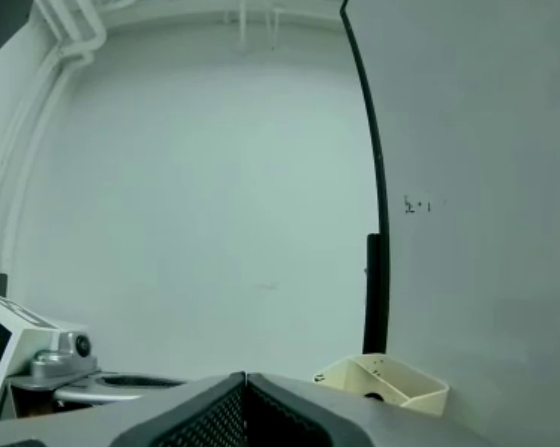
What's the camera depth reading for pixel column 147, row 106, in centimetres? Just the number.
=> 154.8
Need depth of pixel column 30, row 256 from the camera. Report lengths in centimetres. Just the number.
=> 112.8
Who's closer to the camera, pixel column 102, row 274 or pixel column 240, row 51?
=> pixel column 102, row 274
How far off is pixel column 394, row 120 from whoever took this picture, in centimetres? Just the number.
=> 32.1
